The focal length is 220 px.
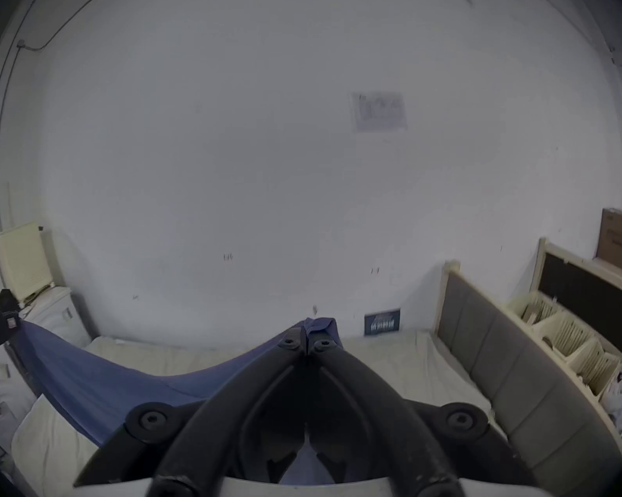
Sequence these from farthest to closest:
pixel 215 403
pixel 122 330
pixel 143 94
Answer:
pixel 122 330 > pixel 143 94 > pixel 215 403

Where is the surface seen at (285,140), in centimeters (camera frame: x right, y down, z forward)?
(-9.4, -40.0, 75.7)

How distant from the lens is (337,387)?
0.070 meters

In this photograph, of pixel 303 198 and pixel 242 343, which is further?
pixel 242 343

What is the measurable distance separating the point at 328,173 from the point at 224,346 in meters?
0.946

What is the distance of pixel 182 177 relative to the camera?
78.7cm

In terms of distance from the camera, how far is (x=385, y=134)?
0.750 m

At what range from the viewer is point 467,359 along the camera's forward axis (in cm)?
62.3

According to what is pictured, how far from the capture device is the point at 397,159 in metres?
0.780

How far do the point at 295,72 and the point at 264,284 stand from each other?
2.878 feet

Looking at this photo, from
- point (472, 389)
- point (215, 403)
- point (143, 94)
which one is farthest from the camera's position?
point (143, 94)

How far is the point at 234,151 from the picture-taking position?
2.504 feet

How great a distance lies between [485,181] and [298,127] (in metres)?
0.884

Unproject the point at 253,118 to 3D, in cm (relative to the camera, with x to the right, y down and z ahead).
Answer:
(-21.7, -49.0, 72.6)

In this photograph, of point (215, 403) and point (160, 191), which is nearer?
point (215, 403)

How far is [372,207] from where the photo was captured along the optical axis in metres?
0.838

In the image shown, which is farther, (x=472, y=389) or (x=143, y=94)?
(x=143, y=94)

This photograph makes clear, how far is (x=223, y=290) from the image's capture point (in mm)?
940

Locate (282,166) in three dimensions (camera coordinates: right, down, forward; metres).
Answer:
(-0.105, -0.305, 0.788)

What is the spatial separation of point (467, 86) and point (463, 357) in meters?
1.157

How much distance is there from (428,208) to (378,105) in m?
0.461

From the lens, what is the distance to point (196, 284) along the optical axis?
0.933 m

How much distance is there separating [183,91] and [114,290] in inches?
45.11
